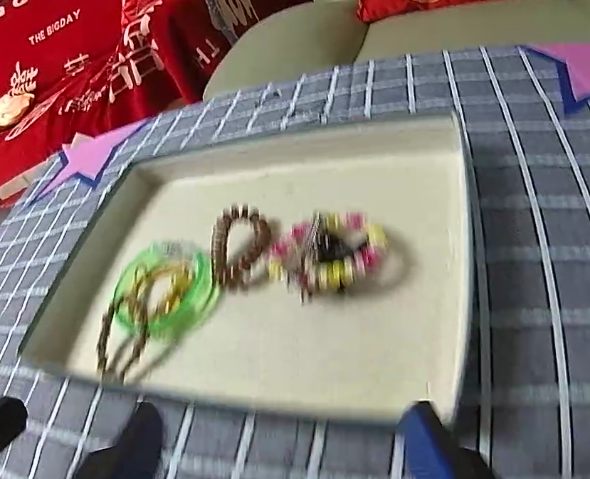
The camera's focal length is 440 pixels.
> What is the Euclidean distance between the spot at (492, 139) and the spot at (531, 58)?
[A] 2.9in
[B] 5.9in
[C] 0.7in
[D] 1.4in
B
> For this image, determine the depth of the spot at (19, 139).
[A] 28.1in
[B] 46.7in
B
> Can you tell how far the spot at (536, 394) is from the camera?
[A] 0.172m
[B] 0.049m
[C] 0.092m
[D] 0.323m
A
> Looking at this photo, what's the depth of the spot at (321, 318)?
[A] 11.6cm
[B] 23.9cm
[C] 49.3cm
B
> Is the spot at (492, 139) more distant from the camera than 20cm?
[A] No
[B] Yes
B
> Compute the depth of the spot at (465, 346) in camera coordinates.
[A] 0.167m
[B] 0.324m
A
